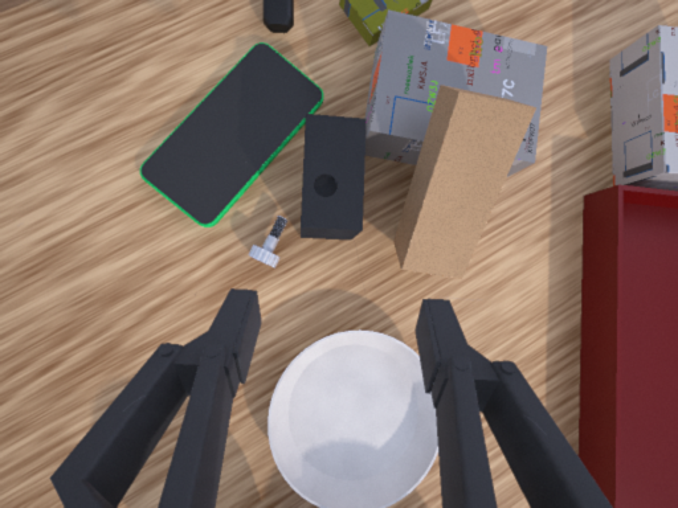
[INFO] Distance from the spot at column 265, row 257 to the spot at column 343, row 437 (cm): 16.1
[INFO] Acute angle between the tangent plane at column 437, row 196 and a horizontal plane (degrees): 35
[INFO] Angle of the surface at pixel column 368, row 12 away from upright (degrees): 89
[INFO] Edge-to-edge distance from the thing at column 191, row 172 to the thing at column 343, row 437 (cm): 12.6
